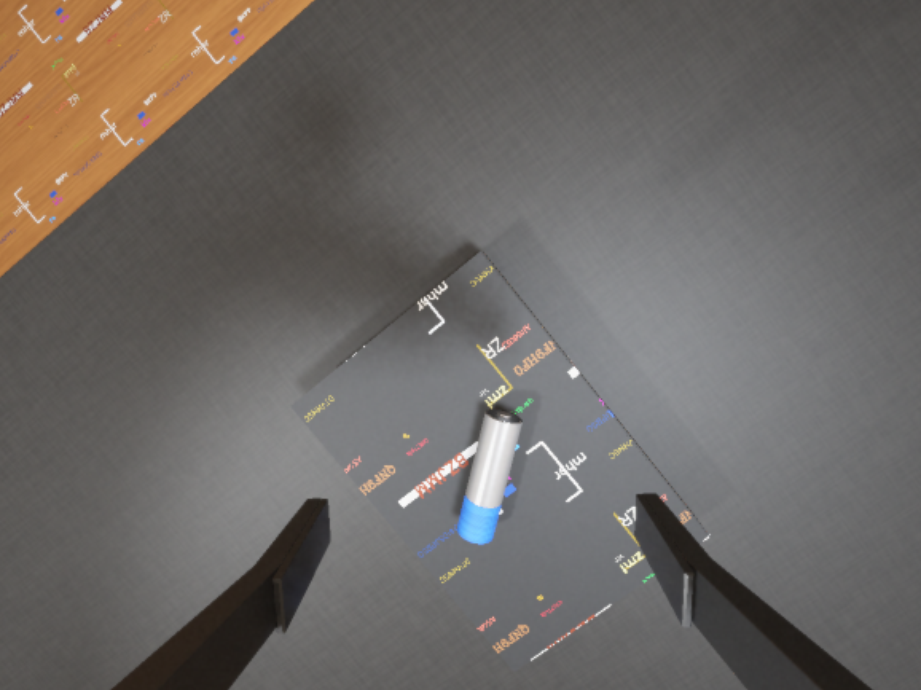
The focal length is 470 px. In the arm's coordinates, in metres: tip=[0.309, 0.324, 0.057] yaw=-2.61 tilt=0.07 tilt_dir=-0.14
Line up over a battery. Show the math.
Battery: pixel (489, 475)
Spot straight below the gripper: (492, 389)
Gap right in the image ≈ -0.001 m
Gap up in the image ≈ -0.041 m
Image right, in the arm's axes = (cos(yaw), sin(yaw)) = (cos(-2.61), sin(-2.61)) = (-0.862, -0.507)
Image up, in the arm's axes = (-sin(yaw), cos(yaw)) = (0.507, -0.862)
Move = gap right × image right + gap up × image up = -0.001 × (-0.862, -0.507) + (-0.041) × (0.507, -0.862) = (-0.020, 0.036) m
Target = tip + move = (0.309, 0.324) + (-0.020, 0.036) = (0.289, 0.360) m
Length of the move = √((-0.020)² + 0.036²) = 0.041 m
Lined up to begin with (within 0.02 m)? 0.041 ≥ 0.02, so no
